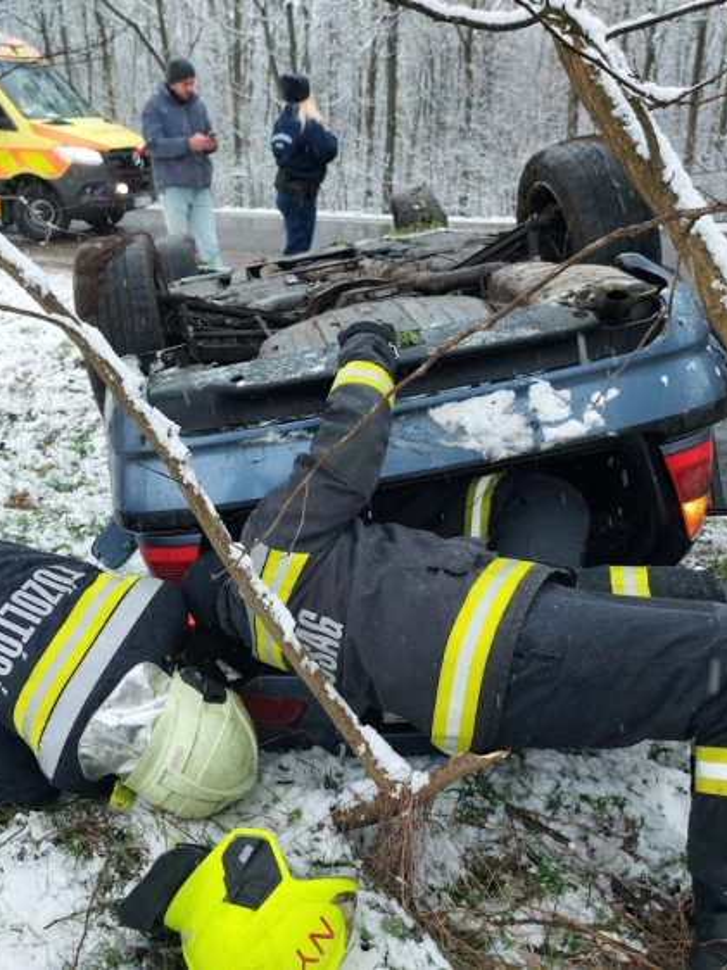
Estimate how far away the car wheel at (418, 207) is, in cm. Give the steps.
Edges: (390, 212), (445, 213)
Physical size: about 36.3 cm
Size in the image = sqrt((445 - 390)^2 + (213 - 212)^2) = 55 px
Focal length: about 870 px
Depth = focal length * physical size / size in the image = 870 * 36.3 / 55 = 574.2 cm
